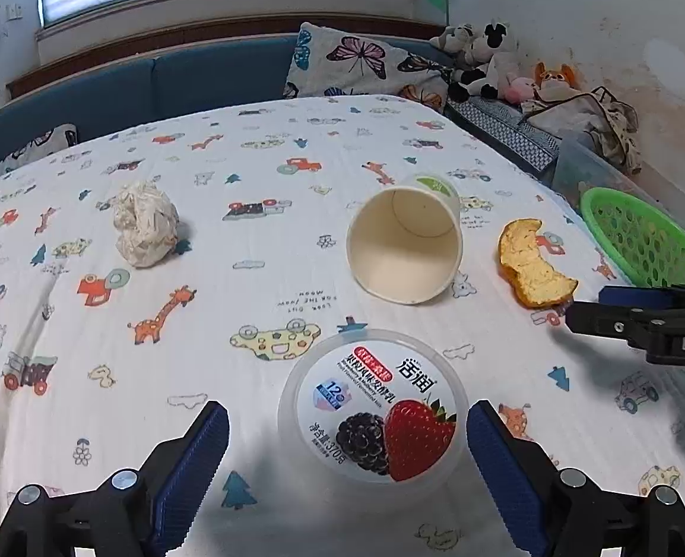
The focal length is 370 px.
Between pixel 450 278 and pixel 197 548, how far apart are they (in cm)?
19.1

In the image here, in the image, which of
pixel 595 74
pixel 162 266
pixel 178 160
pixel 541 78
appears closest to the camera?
pixel 162 266

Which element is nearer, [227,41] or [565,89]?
[565,89]

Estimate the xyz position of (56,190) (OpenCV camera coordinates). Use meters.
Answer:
(-0.347, -0.116, 0.337)

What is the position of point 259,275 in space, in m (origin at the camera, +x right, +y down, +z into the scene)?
(-0.055, -0.003, 0.241)

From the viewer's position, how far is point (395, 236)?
22.5 cm

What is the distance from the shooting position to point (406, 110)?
54.4 cm

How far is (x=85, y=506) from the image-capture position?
57 mm

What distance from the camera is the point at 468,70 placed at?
1216 millimetres

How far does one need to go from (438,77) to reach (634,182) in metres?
0.787

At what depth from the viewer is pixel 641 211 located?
1.331 ft

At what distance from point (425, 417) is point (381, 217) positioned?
0.380 feet

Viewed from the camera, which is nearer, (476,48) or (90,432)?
(90,432)

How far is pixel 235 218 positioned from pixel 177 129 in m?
0.277

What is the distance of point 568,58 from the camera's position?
930 mm

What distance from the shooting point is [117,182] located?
0.339 m

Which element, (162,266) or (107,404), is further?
(162,266)

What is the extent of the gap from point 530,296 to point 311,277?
0.150 meters

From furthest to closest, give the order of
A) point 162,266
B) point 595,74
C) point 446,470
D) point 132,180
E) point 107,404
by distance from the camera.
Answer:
point 595,74, point 132,180, point 162,266, point 107,404, point 446,470

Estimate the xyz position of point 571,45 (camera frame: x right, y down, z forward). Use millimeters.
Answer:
(789, -838, 895)

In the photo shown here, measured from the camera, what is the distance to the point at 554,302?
22.1 centimetres

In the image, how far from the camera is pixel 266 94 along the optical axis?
1135 millimetres

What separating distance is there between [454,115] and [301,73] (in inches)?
23.80
